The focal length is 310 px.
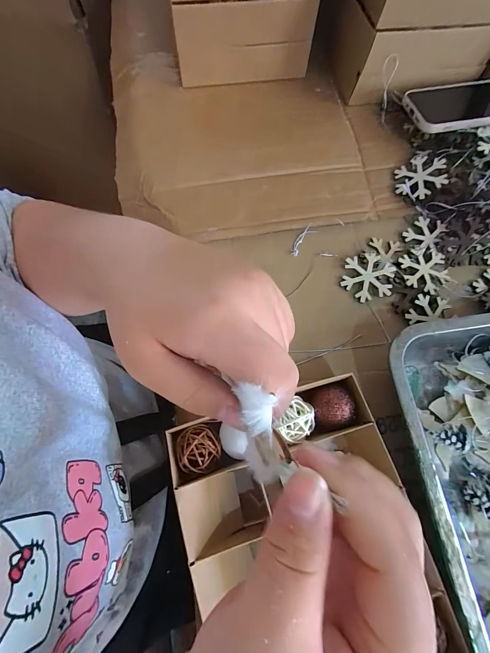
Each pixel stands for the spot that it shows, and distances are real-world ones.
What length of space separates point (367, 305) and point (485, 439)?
154 millimetres

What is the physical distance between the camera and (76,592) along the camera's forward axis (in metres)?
0.17

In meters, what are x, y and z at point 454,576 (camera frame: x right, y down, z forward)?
(0.145, 0.173, 0.213)

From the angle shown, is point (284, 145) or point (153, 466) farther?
point (284, 145)

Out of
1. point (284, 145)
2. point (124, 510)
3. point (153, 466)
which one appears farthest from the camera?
point (284, 145)

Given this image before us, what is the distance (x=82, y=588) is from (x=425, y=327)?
0.31 m

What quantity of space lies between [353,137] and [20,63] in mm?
984

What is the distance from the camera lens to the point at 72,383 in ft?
0.79

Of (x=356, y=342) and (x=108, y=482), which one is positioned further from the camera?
(x=356, y=342)

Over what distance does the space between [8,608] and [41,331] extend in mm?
154

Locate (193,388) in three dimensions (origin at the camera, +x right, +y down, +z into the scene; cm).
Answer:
(-2.2, 2.6, 12.9)

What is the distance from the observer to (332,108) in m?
0.39

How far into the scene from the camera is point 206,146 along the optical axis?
0.35 metres

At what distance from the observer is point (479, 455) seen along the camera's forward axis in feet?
0.86

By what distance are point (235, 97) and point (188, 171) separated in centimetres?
12.5

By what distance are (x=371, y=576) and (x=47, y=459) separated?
0.626 ft

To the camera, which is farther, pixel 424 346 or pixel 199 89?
pixel 199 89

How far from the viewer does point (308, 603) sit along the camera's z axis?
0.09 m

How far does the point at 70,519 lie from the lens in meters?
0.19

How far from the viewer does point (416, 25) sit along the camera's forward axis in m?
0.32

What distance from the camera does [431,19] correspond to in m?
0.31

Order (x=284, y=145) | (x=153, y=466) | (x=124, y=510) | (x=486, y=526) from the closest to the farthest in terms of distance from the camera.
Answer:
(x=124, y=510), (x=486, y=526), (x=153, y=466), (x=284, y=145)

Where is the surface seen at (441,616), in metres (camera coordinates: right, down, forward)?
(0.136, 0.201, 0.214)
